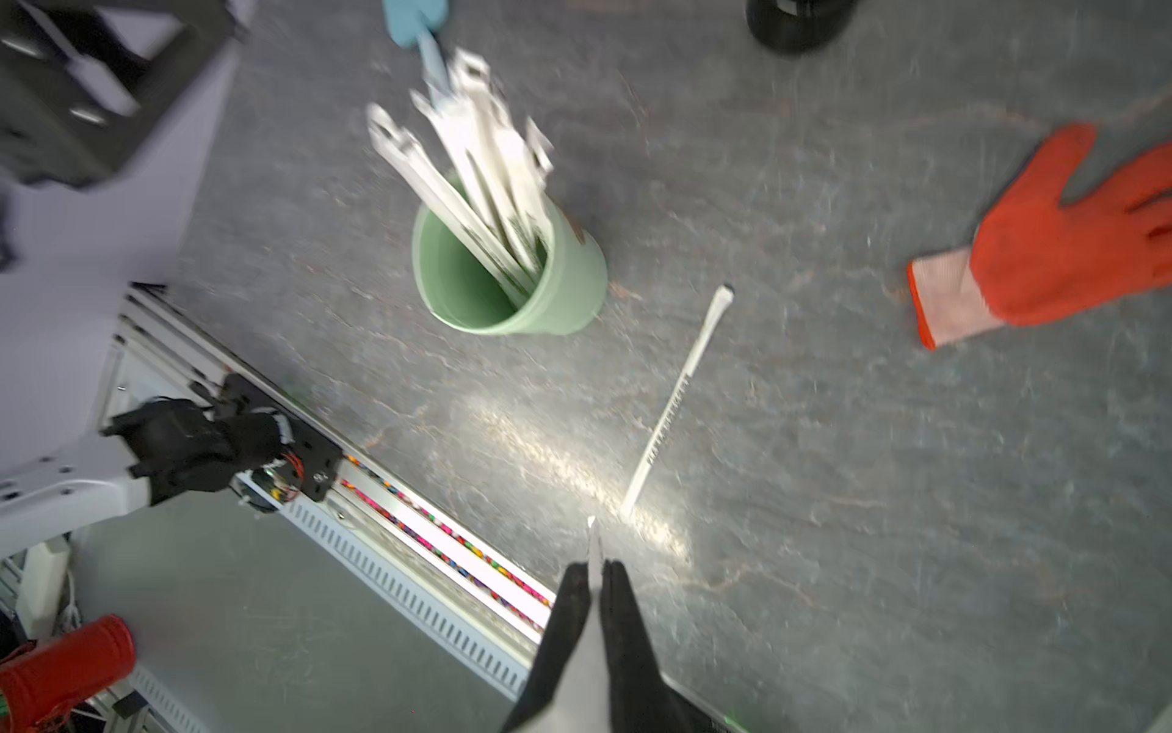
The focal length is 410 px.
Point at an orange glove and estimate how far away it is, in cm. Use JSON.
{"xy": [1056, 258], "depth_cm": 31.1}
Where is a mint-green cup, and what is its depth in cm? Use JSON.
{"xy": [466, 299], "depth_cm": 32.8}
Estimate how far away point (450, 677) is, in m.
0.474
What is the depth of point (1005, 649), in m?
0.340
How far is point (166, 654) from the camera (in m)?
0.588
